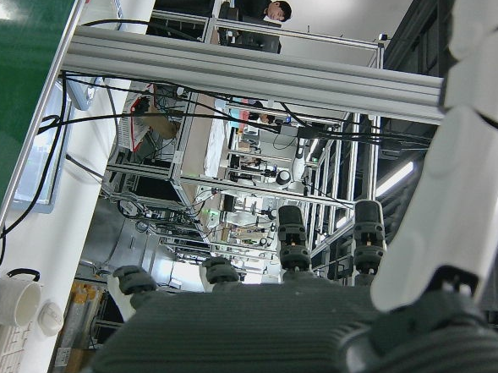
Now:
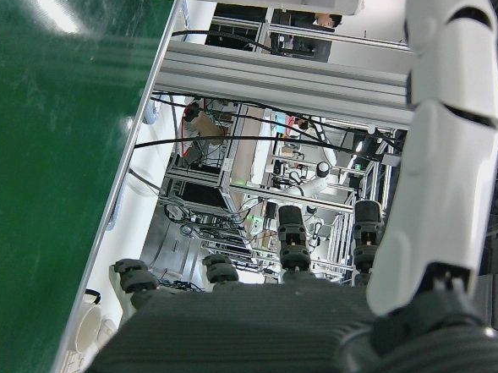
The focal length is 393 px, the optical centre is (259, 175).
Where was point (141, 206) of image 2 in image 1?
[83, 194]
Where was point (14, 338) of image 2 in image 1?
out of view
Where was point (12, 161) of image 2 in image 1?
out of view
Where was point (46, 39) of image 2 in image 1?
out of view
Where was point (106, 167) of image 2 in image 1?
[14, 125]
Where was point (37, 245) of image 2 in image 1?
out of view
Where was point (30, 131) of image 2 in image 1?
out of view
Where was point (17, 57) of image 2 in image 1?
out of view
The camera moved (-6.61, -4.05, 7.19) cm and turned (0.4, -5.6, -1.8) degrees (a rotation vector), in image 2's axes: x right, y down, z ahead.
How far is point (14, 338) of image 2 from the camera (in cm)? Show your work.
Match in image 1: out of view, so can't triangulate
Depth ≈ 21.4 cm
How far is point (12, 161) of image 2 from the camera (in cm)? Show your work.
Match in image 1: out of view, so can't triangulate
Depth ≈ 18.3 cm
